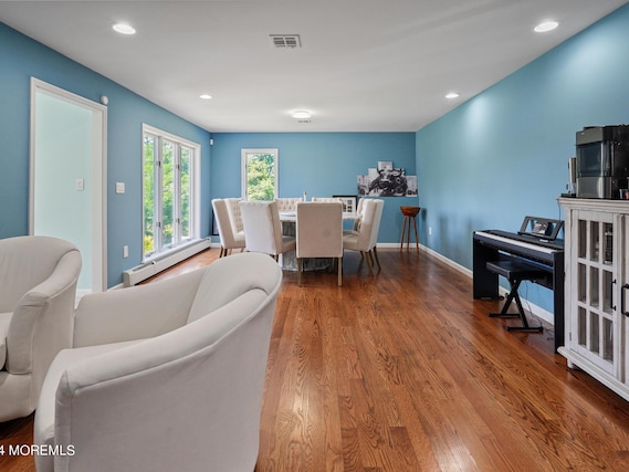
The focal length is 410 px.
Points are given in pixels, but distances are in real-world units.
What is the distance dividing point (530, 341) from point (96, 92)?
448cm

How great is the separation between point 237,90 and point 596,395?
14.4 ft

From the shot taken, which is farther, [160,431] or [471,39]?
[471,39]

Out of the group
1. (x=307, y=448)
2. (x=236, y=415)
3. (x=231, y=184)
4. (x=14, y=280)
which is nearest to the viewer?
(x=236, y=415)

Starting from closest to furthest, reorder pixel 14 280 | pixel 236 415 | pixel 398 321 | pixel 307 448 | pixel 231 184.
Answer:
1. pixel 236 415
2. pixel 307 448
3. pixel 14 280
4. pixel 398 321
5. pixel 231 184

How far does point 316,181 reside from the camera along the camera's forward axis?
804 cm

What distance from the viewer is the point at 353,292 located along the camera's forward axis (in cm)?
443

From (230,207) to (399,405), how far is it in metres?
4.47

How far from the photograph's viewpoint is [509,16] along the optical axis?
275cm

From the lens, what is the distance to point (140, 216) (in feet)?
16.8

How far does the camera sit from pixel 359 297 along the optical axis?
4187mm

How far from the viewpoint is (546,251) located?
274cm

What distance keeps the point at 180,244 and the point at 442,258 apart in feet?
14.0

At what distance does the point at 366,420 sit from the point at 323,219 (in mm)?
3075

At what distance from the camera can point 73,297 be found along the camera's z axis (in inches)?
83.5

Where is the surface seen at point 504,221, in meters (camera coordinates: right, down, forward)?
(1.99, -0.15, 4.23)

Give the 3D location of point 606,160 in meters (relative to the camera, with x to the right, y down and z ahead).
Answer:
(1.62, -0.42, 2.24)

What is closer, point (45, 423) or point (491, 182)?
point (45, 423)

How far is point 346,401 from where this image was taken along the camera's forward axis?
207cm

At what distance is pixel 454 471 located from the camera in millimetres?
1531

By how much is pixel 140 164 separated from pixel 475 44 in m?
3.96

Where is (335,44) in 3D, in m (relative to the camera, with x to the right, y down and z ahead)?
(0.17, -1.55, 3.30)

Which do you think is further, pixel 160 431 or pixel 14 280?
pixel 14 280
